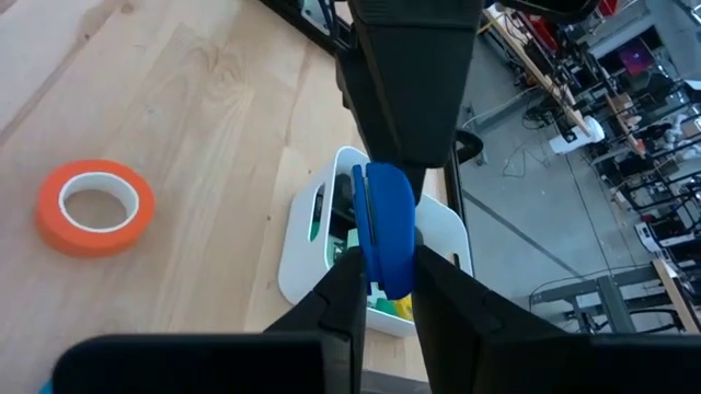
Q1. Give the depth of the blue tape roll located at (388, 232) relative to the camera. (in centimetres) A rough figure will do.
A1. 10 centimeters.

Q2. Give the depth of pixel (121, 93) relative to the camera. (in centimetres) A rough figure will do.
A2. 29 centimeters.

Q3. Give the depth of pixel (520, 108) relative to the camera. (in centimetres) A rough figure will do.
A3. 302 centimeters.

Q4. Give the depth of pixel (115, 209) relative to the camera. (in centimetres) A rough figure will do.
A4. 25 centimeters.

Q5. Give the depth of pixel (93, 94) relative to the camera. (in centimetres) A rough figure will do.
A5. 27 centimeters.

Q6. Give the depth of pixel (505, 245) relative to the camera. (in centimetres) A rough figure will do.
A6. 284 centimeters.

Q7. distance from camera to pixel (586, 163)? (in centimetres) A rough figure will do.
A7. 536 centimeters.

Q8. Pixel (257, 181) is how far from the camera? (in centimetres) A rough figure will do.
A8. 35 centimeters.

